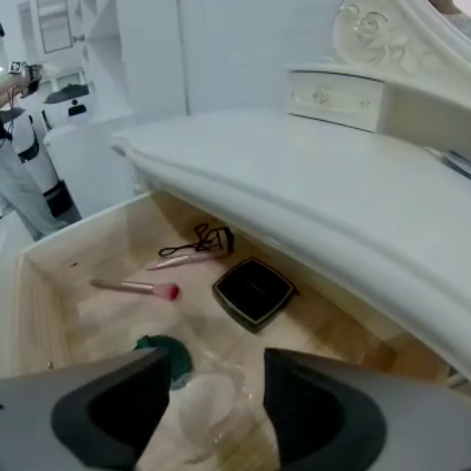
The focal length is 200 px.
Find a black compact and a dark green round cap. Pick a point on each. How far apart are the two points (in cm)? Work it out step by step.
Black compact: at (253, 291), depth ≈ 19.6 cm
Dark green round cap: at (180, 358), depth ≈ 16.4 cm
Offset across the image ≈ 8.7 cm
Depth offset = 19.6 - 16.4 = 3.2 cm
Straight-line distance = √(offset across the image² + depth offset²) = √(8.7² + 3.2²) = 9.3 cm
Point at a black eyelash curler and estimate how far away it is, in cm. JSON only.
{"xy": [203, 236], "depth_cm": 27.7}
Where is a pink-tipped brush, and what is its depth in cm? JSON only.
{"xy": [135, 288], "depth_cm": 22.0}
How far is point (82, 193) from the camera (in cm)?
75.4
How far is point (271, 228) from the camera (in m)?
0.095
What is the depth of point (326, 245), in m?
0.078
